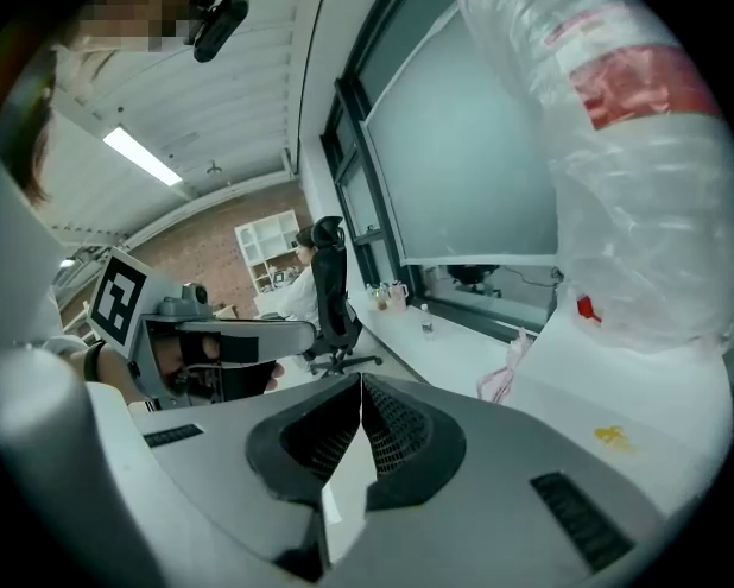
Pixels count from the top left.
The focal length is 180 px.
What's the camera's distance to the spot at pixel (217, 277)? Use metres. 2.54
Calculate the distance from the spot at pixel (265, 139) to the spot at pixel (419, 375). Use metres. 3.20
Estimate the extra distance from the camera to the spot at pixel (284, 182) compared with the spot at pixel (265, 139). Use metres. 0.87
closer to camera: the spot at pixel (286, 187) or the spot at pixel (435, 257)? spot at pixel (435, 257)
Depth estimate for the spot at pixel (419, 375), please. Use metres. 1.14
